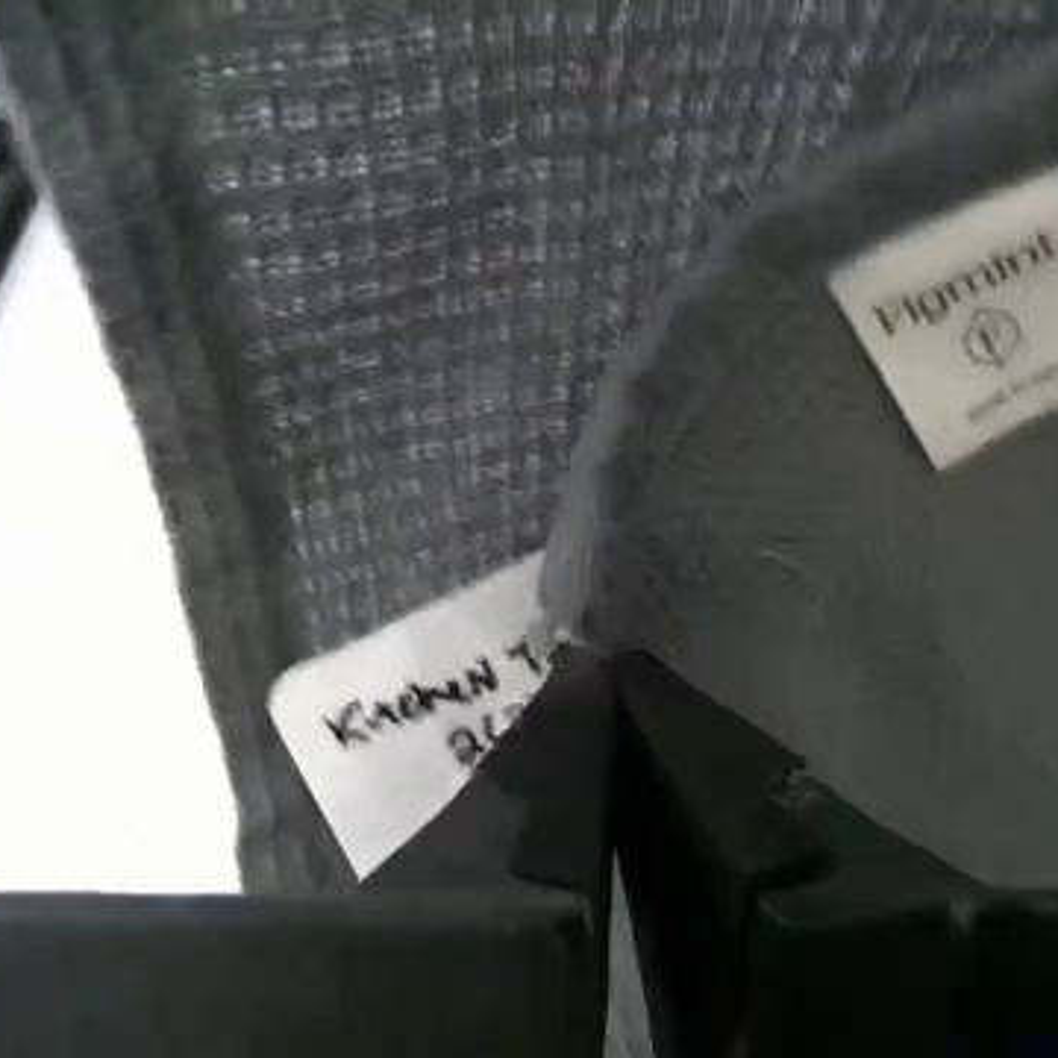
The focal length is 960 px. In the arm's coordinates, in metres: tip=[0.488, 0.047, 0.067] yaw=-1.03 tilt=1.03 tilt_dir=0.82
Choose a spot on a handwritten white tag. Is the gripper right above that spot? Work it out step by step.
Handwritten white tag: pixel (421, 721)
Going straight down, the gripper lands at: (762, 860)
Offset right in the picture ≈ -0.024 m
Offset up in the picture ≈ 0.001 m
Picture right, in the arm's axes = (cos(yaw), sin(yaw)) = (cos(-1.03), sin(-1.03)) = (0.515, -0.857)
Picture up, in the arm's axes = (-sin(yaw), cos(yaw)) = (0.857, 0.515)
Move = offset right · picture right + offset up · picture up = -0.024 · (0.515, -0.857) + 0.001 · (0.857, 0.515) = (-0.012, 0.021) m
New position = tip + move = (0.488, 0.047) + (-0.012, 0.021) = (0.476, 0.068) m
Length of the move = √((-0.012)² + 0.021²) = 0.024 m
Lined up (within 0.02 m)? 0.024 ≥ 0.02, so no
